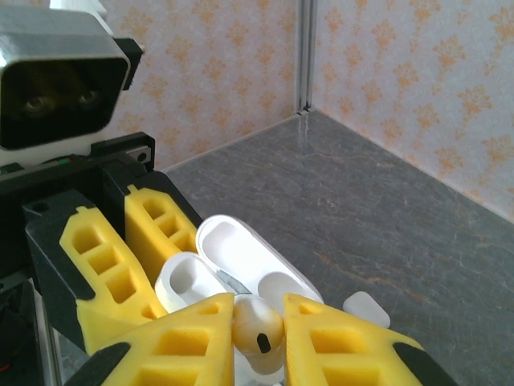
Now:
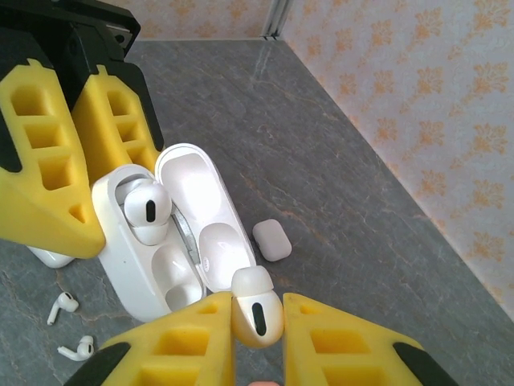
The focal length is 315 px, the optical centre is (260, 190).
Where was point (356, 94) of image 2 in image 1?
[403, 135]
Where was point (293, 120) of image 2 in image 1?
[349, 181]
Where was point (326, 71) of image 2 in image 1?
[365, 123]
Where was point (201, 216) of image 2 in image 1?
moved
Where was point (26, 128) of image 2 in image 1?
moved
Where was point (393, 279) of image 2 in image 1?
out of view
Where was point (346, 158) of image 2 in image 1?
[416, 202]
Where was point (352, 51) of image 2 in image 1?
[383, 99]
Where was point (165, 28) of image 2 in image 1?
[213, 139]
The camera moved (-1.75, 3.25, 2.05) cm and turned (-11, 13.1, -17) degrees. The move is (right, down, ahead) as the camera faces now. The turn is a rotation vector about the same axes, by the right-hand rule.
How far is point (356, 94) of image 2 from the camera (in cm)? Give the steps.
In image 1: (403, 135)
Lens distortion: small
Corrected for the turn = (403, 135) rotated by (11, -13.1, 17) degrees = (345, 111)
Disparity in y = 111 - 94 = 17 px
Pixels from centre = 111 - 190 = -79 px
Depth = (focal length * move down - pixels from centre * move ahead) / disparity = (315 * 3.25 - (-79) * 2.05) / 17 = (1023.75 - (-161.95)) / 17 = 1185.7 / 17 = 69.7 cm
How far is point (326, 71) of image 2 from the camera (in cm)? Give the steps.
In image 1: (365, 123)
Lens distortion: small
Corrected for the turn = (365, 123) rotated by (11, -13.1, 17) degrees = (317, 87)
Disparity in y = 87 - 71 = 16 px
Pixels from centre = 87 - 190 = -103 px
Depth = (focal length * move down - pixels from centre * move ahead) / disparity = (315 * 3.25 - (-103) * 2.05) / 16 = (1023.75 - (-211.15)) / 16 = 1234.9 / 16 = 77.2 cm
